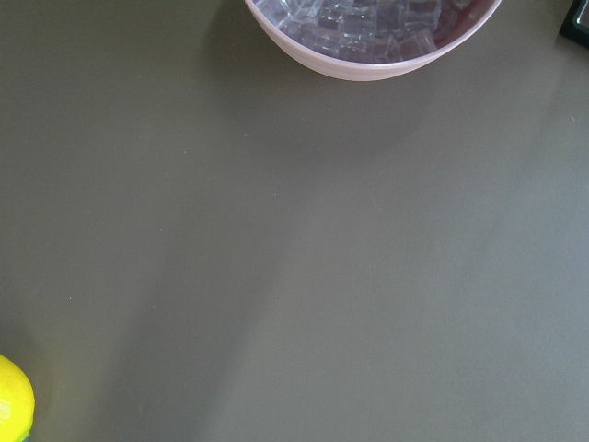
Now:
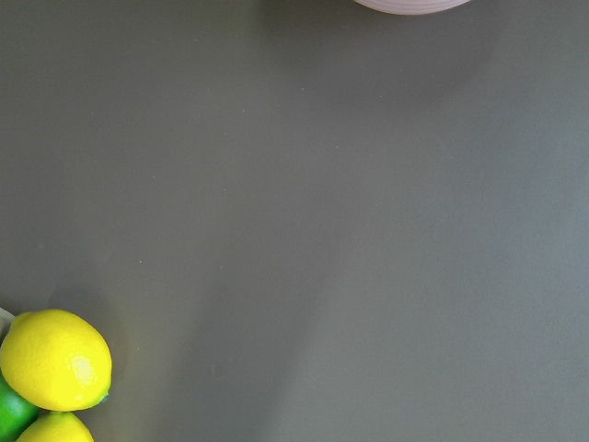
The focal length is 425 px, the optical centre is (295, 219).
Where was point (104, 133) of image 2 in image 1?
[38, 163]
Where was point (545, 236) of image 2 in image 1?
[460, 289]
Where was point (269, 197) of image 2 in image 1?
[206, 239]
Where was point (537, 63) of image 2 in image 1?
[462, 130]
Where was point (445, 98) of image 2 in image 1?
[379, 156]
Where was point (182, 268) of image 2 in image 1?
[114, 306]
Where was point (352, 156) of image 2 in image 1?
[289, 204]
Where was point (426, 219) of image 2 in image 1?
[355, 269]
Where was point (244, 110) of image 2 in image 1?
[186, 152]
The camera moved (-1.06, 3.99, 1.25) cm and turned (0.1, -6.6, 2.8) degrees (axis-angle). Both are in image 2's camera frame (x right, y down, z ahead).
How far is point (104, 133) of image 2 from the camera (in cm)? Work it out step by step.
Match in image 1: (38, 163)
Lens distortion: small
Corrected for the turn = (38, 163) rotated by (-0.1, 6.6, -2.8) degrees = (99, 178)
Disparity in y = 178 - 133 = 45 px
Pixels from centre = 178 - 219 = -41 px
Depth = (focal length · move down - pixels from centre · move ahead) / disparity = (425 · 3.99 - (-41) · 1.25) / 45 = (1695.75 - (-51.25)) / 45 = 1747 / 45 = 38.8 cm
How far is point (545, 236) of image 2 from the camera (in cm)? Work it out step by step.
Match in image 1: (460, 289)
Lens distortion: small
Corrected for the turn = (460, 289) rotated by (-0.1, 6.6, -2.8) degrees = (523, 284)
Disparity in y = 284 - 236 = 48 px
Pixels from centre = 284 - 219 = 65 px
Depth = (focal length · move down - pixels from centre · move ahead) / disparity = (425 · 3.99 - 65 · 1.25) / 48 = (1695.75 - 81.25) / 48 = 1614.5 / 48 = 33.6 cm
